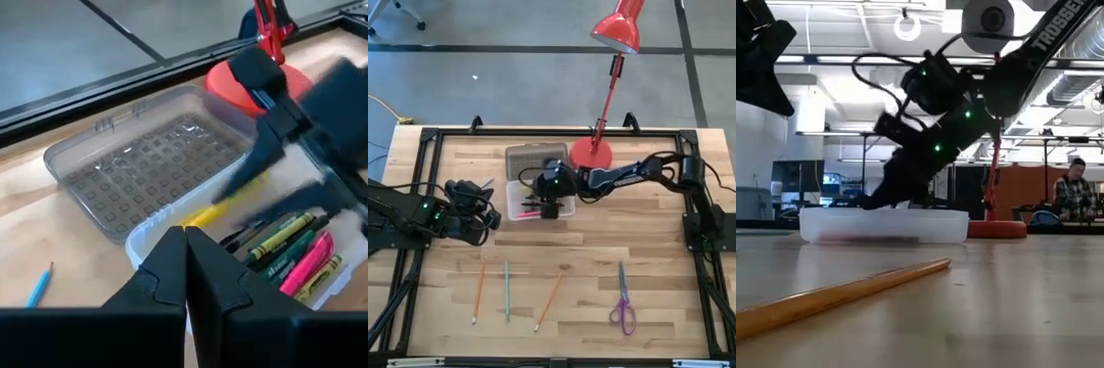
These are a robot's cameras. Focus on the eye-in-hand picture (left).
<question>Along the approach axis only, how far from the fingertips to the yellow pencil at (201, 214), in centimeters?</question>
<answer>18.5 centimeters.</answer>
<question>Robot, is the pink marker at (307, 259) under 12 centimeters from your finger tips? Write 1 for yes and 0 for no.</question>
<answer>0</answer>
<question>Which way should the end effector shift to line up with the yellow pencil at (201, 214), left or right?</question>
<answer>Right.</answer>
